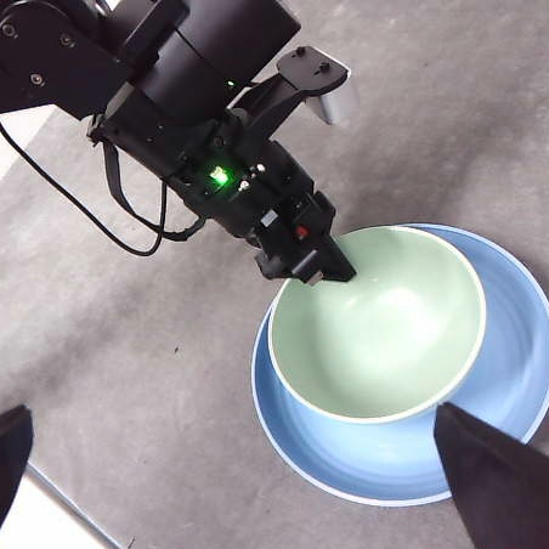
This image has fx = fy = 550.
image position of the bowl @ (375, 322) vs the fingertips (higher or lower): Higher
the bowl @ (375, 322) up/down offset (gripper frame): 94 millimetres down
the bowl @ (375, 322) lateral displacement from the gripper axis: 103 millimetres to the right
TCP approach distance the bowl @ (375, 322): 258 millimetres
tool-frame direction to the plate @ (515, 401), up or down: Down
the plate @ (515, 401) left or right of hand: Right
